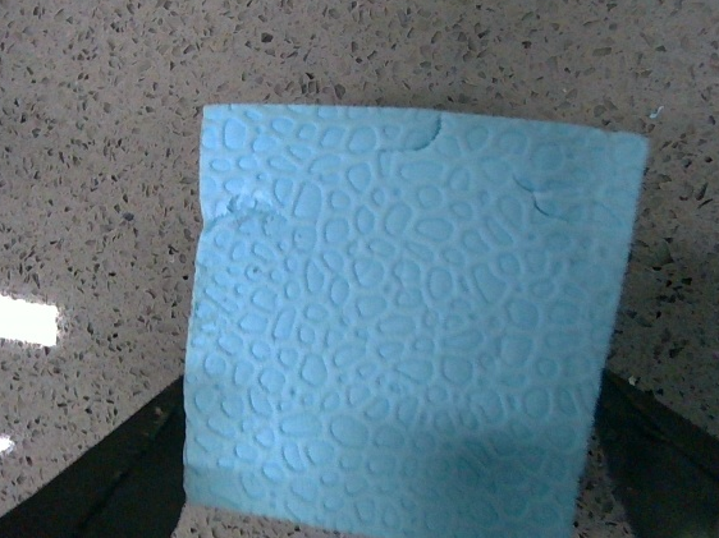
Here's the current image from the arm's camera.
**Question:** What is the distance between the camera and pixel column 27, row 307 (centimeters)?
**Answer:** That's 14.1 centimeters.

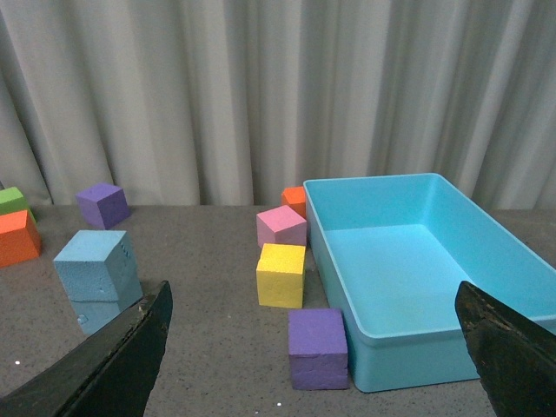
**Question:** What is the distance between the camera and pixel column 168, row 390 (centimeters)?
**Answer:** That's 36.5 centimeters.

